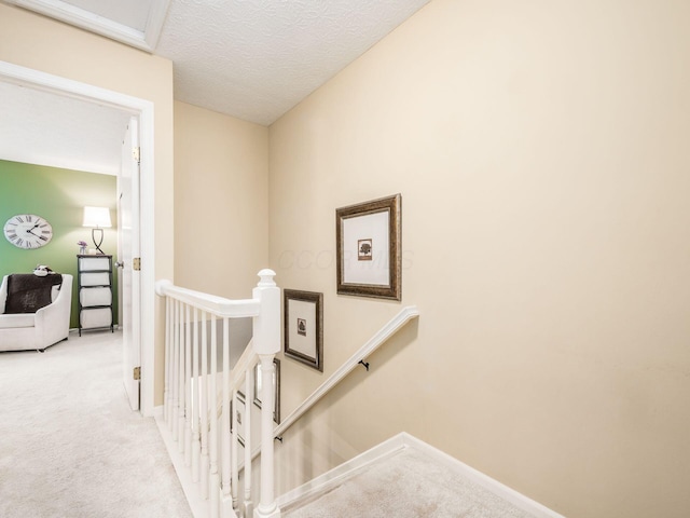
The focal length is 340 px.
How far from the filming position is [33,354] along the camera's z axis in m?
3.49

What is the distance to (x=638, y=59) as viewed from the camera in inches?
43.8

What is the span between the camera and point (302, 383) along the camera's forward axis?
273cm

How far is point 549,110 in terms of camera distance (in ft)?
4.34

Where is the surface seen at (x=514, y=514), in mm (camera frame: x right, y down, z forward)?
(661, 992, 1309)

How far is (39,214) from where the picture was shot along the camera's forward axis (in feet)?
15.2

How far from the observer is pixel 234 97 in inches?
106

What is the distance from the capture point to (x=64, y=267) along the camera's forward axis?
481cm

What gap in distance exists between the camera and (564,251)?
50.6 inches

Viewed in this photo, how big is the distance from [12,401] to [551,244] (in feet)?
11.0

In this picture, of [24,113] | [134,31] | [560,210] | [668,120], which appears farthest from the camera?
[24,113]

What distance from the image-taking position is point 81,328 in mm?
4500

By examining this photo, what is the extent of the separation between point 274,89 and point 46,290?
384 cm

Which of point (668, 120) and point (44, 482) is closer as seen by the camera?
point (668, 120)

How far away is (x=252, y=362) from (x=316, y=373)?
149cm

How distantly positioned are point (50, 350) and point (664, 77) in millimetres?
5212

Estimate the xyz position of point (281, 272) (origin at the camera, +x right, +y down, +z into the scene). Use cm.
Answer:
(-57, 12, 304)

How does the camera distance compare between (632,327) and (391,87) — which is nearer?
(632,327)

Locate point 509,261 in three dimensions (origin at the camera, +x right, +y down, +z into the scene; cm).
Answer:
(71, 1, 145)

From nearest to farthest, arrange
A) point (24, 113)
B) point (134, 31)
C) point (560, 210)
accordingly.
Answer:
point (560, 210)
point (134, 31)
point (24, 113)

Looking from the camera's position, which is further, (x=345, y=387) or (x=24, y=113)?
(x=24, y=113)

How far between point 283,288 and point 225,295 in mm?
519

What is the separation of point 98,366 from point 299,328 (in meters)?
1.97
